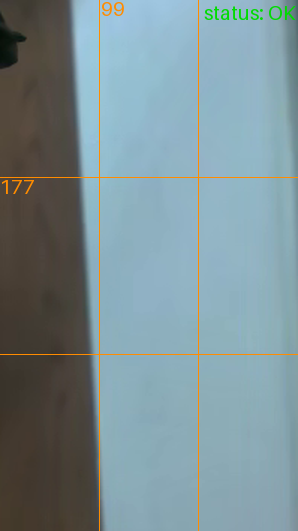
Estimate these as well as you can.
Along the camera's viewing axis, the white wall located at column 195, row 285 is 737 mm out.
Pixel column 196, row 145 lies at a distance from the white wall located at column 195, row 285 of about 210 mm.
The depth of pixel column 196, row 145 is 745 mm.
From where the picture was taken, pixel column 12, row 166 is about 746 mm away.
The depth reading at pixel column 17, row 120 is 765 mm.
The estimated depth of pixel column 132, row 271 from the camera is 801 mm.
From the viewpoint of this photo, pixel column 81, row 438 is 806 mm away.
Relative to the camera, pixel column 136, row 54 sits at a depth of 811 mm.
